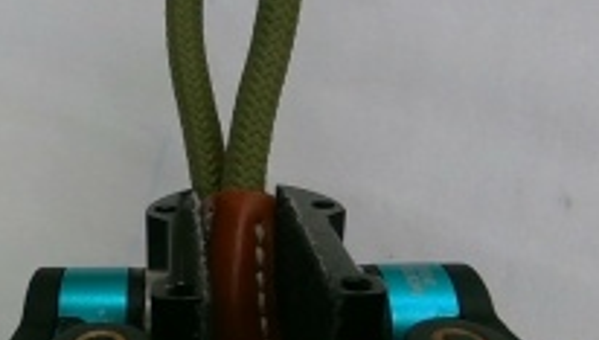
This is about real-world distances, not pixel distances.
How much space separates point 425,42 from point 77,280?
0.13 meters

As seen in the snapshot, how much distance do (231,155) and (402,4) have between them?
9.4 cm

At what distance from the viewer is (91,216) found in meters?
0.16

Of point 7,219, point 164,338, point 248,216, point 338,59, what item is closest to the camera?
point 164,338

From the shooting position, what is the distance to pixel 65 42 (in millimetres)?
172

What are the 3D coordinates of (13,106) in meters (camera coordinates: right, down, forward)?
(-0.079, -0.018, 0.165)

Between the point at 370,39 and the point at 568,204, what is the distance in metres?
0.07

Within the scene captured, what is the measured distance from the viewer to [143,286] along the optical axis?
83mm

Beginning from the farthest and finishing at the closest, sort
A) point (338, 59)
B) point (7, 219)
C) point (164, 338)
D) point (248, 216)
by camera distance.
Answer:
point (338, 59)
point (7, 219)
point (248, 216)
point (164, 338)

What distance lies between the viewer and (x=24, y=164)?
160 millimetres

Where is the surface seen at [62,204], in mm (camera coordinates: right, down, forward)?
(-62, 9, 158)

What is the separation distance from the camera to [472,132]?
174 millimetres

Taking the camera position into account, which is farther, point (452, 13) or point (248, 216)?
point (452, 13)

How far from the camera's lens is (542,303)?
6.42 inches

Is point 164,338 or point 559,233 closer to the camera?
point 164,338

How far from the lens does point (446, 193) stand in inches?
6.65

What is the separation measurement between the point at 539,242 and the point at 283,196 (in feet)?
0.30

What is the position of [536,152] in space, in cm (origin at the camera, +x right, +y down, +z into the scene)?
(5.8, -0.4, 17.5)

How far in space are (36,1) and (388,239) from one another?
118mm

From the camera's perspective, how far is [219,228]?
0.325 ft

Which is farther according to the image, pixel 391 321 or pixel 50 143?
pixel 50 143

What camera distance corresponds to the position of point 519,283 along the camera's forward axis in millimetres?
164

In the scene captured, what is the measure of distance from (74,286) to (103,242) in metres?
0.08
